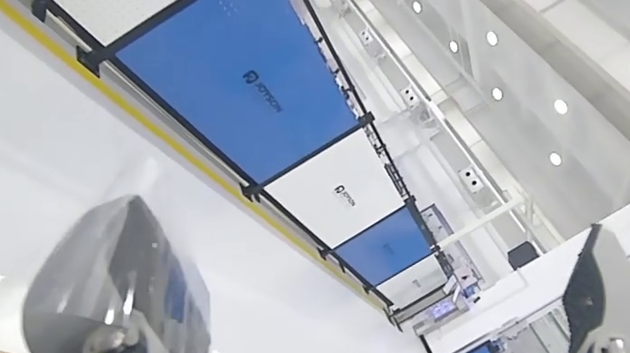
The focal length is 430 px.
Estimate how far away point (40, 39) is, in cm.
184.2
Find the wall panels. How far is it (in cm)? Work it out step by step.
Pixel: (237, 80)
Edges: (184, 124), (313, 39)
Span in the image = √((313 - 184)² + (124 - 39)²) = 154 px
True span ≈ 94.5 cm
Depth = focal length · true span / span in the image = 430 · 94.5 / 154 = 263.9 cm
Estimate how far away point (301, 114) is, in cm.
297.9
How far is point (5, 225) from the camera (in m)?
1.232
